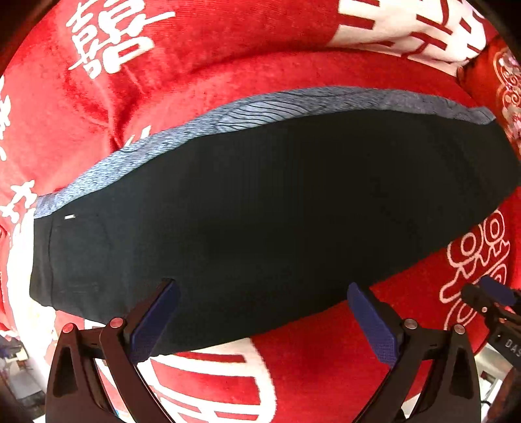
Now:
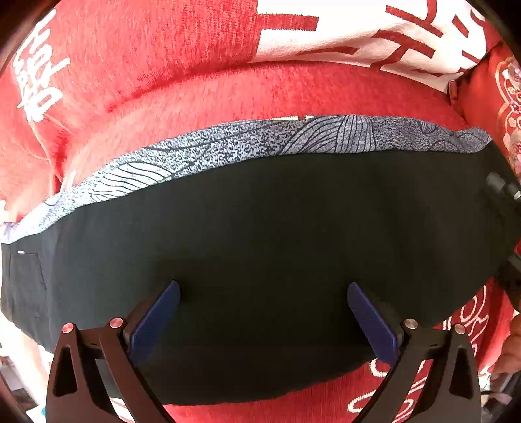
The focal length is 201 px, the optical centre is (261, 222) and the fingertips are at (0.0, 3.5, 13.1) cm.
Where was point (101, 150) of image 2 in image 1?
[188, 104]
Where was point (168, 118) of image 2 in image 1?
[265, 80]
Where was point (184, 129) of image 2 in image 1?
[285, 90]
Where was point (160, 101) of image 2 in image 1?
[246, 68]
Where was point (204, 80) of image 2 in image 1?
[286, 56]
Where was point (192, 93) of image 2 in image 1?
[278, 64]
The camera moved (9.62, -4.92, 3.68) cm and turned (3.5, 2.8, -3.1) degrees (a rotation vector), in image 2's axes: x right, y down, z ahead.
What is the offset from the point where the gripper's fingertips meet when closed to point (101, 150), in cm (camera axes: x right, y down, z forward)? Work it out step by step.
Match in image 1: (188, 104)
Lens distortion: too large to triangulate
Depth ≈ 17.0 cm
Right of the camera ≈ -18.9 cm
Down from the camera ≈ -8.5 cm
Offset = (right, down, depth) − fingertips = (-18.9, -8.5, 17.0) − (0.0, 3.5, 13.1) = (-18.9, -12.0, 3.9) cm
Would the fingertips close on that exact spot? no
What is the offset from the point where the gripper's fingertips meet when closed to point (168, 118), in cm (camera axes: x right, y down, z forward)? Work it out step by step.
Match in image 1: (265, 80)
Lens distortion: too large to triangulate
Depth ≈ 16.5 cm
Right of the camera ≈ -9.2 cm
Down from the camera ≈ -10.3 cm
Offset = (right, down, depth) − fingertips = (-9.2, -10.3, 16.5) − (0.0, 3.5, 13.1) = (-9.2, -13.8, 3.4) cm
Would the fingertips close on that exact spot? no
